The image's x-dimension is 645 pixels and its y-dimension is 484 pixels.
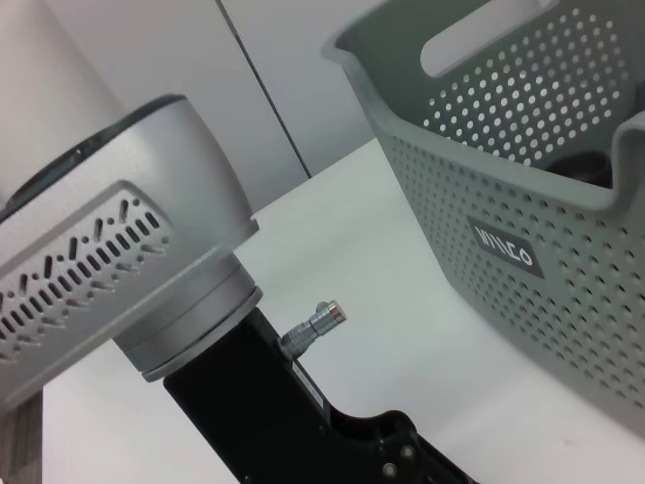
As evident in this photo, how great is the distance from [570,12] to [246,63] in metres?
0.386

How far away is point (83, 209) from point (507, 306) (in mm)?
252

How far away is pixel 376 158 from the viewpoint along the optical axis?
0.769 m

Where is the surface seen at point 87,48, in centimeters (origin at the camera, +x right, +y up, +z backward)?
(-24.6, 20.2, -74.7)

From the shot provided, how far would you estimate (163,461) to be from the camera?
50.4 cm

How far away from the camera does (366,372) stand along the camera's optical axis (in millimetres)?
481

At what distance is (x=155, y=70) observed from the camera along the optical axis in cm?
77.1

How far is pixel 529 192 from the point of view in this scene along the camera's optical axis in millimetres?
284

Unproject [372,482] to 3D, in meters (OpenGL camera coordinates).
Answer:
(0.019, -0.090, -0.265)

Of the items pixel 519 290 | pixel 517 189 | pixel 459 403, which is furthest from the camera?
pixel 459 403

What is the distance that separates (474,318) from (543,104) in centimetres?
17.4

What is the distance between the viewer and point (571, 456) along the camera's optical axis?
35.7cm

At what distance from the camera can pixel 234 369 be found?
253 mm

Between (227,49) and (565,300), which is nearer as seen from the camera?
(565,300)

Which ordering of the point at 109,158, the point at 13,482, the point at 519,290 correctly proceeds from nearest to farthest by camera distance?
the point at 109,158 < the point at 519,290 < the point at 13,482

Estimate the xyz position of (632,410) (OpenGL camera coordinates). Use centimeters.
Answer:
(14.3, -7.8, -33.1)

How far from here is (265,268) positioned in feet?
2.215

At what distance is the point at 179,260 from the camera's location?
0.223 meters

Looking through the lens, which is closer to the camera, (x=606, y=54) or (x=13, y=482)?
(x=606, y=54)

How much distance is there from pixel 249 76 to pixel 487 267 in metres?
0.490

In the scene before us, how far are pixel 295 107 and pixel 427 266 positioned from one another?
1.138 feet

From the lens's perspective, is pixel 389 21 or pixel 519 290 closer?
pixel 519 290

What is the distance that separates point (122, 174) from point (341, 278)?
15.40 inches
